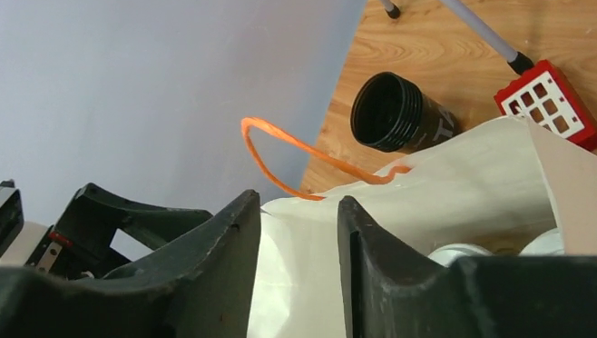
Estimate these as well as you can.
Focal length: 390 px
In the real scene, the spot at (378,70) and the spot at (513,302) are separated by 65.6 centimetres, point to point.
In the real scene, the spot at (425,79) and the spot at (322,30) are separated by 29.6 centimetres, point to point.
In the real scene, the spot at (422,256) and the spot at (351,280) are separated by 1.8 centimetres, point to point.
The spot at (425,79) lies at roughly 55.7 centimetres from the camera.
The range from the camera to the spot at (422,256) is 8.5 centimetres.
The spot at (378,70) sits 65.1 centimetres from the camera.
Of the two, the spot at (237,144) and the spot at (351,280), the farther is the spot at (237,144).
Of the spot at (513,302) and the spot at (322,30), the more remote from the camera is the spot at (322,30).
